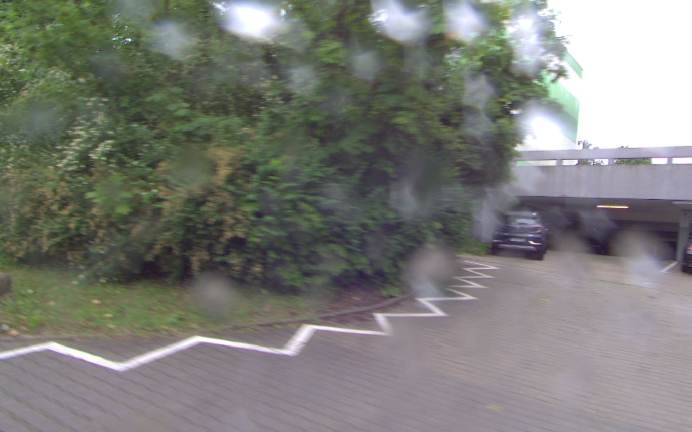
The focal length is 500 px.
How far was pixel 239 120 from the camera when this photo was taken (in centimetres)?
749

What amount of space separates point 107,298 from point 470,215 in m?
7.01

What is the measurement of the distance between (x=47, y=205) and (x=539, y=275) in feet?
32.7

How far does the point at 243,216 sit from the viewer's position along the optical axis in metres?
6.38

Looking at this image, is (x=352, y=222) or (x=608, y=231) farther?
(x=608, y=231)

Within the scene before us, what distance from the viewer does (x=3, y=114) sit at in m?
9.74

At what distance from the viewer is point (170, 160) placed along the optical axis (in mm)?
7332

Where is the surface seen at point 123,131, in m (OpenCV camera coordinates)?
(-2.98, -1.09, 7.04)

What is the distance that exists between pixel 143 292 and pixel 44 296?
1.10 metres

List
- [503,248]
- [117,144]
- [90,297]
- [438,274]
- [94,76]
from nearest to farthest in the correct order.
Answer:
1. [90,297]
2. [117,144]
3. [94,76]
4. [438,274]
5. [503,248]

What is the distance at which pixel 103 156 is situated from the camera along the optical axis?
21.8ft

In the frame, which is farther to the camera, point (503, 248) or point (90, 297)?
point (503, 248)

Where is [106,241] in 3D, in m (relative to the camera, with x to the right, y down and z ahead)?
(-3.12, 0.33, 6.80)

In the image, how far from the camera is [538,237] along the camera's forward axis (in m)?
16.3

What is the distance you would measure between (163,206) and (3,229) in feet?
11.4

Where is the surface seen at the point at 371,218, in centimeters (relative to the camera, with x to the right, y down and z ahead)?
(39, 4, 738)

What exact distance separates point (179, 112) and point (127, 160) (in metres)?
1.01

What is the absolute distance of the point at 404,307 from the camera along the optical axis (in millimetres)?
7530

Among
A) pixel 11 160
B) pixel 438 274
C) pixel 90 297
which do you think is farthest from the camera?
pixel 438 274

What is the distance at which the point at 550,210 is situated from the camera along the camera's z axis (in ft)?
90.8

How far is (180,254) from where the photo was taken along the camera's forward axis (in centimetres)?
669

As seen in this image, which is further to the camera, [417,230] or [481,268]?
[481,268]

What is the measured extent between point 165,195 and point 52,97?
11.1 feet
